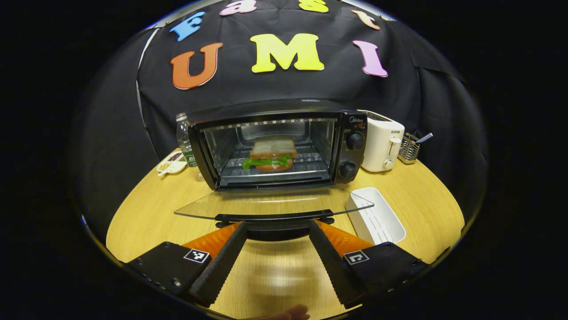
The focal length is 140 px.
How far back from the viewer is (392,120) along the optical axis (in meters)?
0.322

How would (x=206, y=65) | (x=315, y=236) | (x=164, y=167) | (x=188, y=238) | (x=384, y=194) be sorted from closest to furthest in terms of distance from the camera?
1. (x=315, y=236)
2. (x=188, y=238)
3. (x=384, y=194)
4. (x=164, y=167)
5. (x=206, y=65)

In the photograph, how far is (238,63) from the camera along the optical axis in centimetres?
51.4

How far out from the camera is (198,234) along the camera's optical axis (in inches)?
8.61

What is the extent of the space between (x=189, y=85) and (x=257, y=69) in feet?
1.220

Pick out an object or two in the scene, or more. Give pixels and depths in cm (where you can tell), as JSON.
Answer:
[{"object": "water bottle", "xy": [183, 133]}, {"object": "small dish", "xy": [171, 163], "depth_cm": 44.0}, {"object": "round wooden table", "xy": [146, 213]}, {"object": "empty white tray", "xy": [377, 218], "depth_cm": 22.0}, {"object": "toaster", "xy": [381, 142], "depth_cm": 29.7}, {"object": "black electric oven", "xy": [350, 153], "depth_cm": 25.8}]

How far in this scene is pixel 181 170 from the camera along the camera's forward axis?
1.398 feet

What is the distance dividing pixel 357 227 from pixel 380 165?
0.232 meters

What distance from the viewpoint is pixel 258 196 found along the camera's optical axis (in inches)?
12.65

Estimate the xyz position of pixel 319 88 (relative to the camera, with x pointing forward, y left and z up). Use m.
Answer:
(0.586, -0.180, 0.410)

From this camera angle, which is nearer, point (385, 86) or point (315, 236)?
point (315, 236)

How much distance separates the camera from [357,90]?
57.6 centimetres

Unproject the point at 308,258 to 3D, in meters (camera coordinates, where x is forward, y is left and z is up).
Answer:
(0.180, -0.042, -0.179)

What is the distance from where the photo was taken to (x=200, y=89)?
54.6 cm

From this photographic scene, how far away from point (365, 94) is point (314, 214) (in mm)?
762

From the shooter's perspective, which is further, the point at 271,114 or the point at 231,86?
the point at 231,86

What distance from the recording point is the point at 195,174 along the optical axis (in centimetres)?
36.3

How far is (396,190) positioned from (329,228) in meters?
0.311
